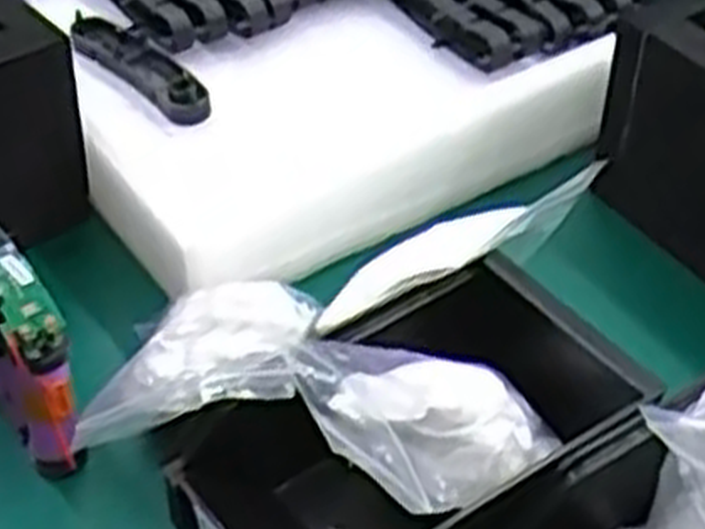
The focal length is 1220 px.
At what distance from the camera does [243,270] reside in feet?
1.976

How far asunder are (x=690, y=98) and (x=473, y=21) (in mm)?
177

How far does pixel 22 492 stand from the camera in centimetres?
54.2

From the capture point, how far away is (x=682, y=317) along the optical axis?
0.657 m

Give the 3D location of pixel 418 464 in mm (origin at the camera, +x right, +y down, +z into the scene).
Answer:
(24, 72, 451)

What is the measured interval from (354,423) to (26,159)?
273mm

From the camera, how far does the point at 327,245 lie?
628mm

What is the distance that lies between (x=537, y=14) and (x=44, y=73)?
0.313 m

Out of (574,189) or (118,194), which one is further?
(118,194)

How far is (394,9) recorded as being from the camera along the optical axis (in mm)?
777

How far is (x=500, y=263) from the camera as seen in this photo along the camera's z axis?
517 mm

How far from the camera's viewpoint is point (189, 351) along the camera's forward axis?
0.509 meters

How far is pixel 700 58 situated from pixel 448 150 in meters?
0.132

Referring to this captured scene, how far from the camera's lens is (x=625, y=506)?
1.647 feet

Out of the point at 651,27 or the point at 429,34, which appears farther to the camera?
the point at 429,34

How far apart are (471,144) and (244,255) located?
13.1cm

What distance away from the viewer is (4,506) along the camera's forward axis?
53.8 centimetres

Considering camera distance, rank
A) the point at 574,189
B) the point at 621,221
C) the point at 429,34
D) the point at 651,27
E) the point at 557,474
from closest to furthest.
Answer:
1. the point at 557,474
2. the point at 574,189
3. the point at 651,27
4. the point at 621,221
5. the point at 429,34

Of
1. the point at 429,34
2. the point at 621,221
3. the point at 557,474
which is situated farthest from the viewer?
the point at 429,34

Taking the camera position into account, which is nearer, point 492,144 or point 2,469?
point 2,469

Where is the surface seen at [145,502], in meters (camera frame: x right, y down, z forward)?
(-0.091, 0.104, 0.542)

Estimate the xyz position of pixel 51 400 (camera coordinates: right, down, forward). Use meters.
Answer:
(-0.124, 0.055, 0.505)

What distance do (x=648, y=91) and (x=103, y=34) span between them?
0.340 m
